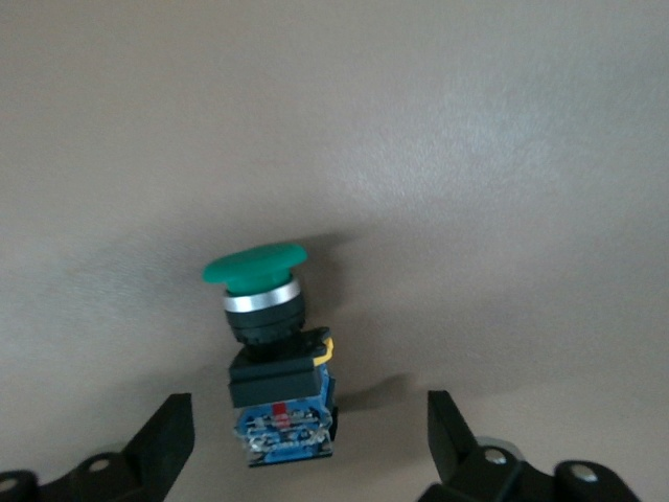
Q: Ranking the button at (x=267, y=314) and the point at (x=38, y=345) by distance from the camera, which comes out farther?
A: The point at (x=38, y=345)
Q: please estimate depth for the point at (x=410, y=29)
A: Around 15.3 cm
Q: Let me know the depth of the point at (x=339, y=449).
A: Around 17.4 cm
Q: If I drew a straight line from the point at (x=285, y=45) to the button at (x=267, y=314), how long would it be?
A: Around 10.3 cm
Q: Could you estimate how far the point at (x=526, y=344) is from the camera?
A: Around 16.4 cm
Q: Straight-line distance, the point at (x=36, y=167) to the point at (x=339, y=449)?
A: Around 17.6 cm
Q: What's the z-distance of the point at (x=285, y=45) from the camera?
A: Around 15.6 cm
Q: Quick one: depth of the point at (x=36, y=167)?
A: Around 16.8 cm
